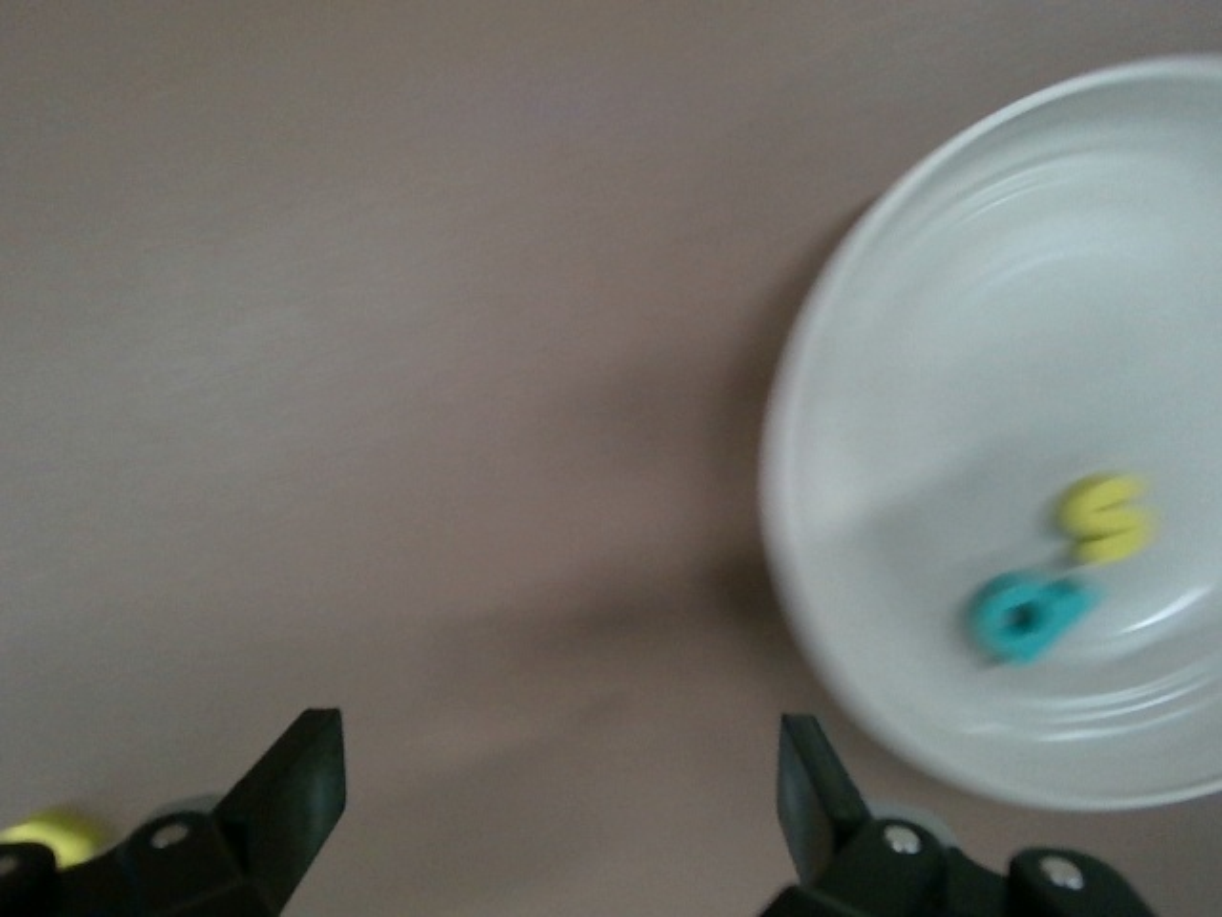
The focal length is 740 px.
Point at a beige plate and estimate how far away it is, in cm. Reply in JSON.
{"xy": [955, 323], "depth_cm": 20.5}
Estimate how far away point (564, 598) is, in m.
0.225
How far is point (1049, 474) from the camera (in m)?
0.213
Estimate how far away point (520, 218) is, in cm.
20.8
